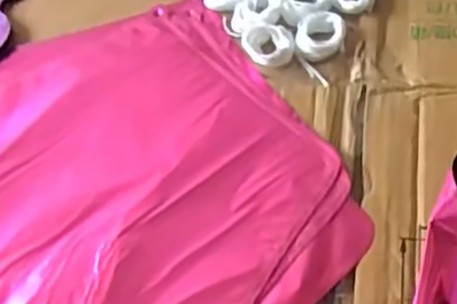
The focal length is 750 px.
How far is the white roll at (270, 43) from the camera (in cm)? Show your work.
Edge pixels: (241, 46), (295, 46)
Physical span ≈ 3.1 cm
Span in the image = 295 − 241 = 54 px
Depth = focal length × physical span / span in the image = 750 × 3.1 / 54 = 43.1 cm
